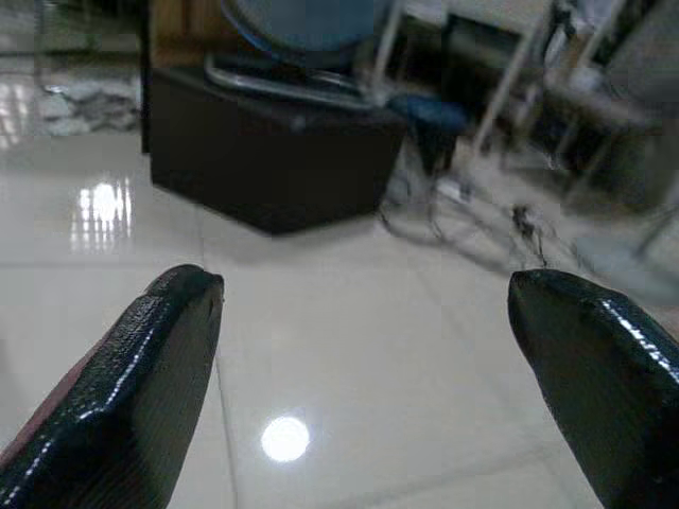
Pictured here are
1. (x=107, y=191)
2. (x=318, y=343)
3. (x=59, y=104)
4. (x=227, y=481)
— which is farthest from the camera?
(x=59, y=104)

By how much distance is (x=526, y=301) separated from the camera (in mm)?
95

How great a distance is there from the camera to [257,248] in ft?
3.229

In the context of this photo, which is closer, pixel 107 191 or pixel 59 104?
pixel 107 191

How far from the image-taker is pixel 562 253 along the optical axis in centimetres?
133.6

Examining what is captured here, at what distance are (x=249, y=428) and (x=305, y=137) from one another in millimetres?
557

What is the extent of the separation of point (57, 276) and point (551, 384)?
0.927 metres

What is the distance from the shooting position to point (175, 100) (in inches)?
36.60

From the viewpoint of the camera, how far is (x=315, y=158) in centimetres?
93.7

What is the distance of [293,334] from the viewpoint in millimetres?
836

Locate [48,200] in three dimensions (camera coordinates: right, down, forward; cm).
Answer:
(-63.9, -11.2, 94.7)

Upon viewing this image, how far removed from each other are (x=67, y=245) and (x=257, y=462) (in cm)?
58.2

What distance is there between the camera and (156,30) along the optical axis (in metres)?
1.135

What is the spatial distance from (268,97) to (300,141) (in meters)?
0.127

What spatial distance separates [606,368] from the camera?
69 millimetres

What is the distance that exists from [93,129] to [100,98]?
0.090 metres

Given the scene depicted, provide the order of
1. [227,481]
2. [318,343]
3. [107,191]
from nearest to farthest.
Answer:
[227,481]
[318,343]
[107,191]

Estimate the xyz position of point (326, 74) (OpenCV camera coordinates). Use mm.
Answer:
(-36, -454, 1109)

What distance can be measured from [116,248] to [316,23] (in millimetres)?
624

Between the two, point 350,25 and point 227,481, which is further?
point 350,25

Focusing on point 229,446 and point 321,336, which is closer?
point 229,446

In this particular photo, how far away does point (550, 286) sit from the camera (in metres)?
0.085

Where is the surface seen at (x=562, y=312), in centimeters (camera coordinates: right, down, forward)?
(4.1, 1.1, 8.0)
